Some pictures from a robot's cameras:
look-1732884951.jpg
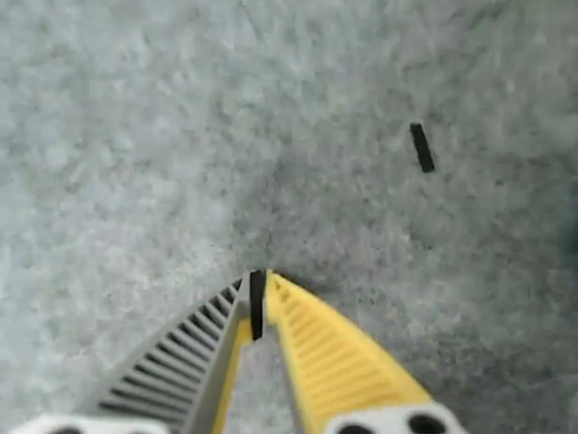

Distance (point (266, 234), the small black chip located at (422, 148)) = 5 cm.
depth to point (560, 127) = 11 cm.
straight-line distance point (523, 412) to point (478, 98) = 9 cm.
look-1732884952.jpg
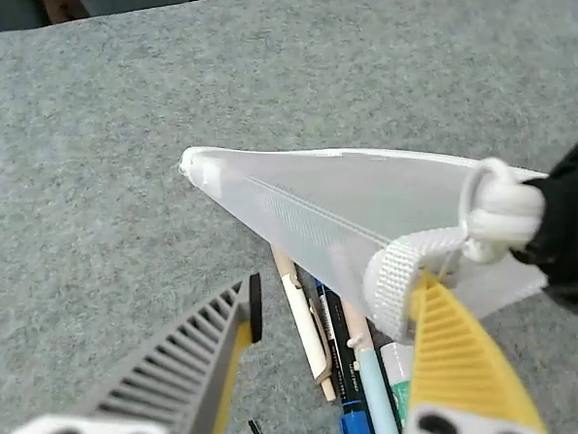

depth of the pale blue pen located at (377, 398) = 25 cm.
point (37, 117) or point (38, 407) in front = Point (38, 407).
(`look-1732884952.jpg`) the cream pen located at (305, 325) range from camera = 26 cm.
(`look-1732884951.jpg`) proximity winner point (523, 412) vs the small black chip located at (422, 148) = The small black chip located at (422, 148).
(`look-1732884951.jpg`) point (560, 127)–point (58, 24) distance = 12 cm.
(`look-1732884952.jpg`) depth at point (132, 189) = 32 cm.
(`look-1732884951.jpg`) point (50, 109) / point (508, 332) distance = 14 cm.
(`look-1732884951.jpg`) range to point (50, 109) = 11 cm.
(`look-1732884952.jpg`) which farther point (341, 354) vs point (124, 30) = Point (124, 30).
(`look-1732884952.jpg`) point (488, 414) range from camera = 8 cm.
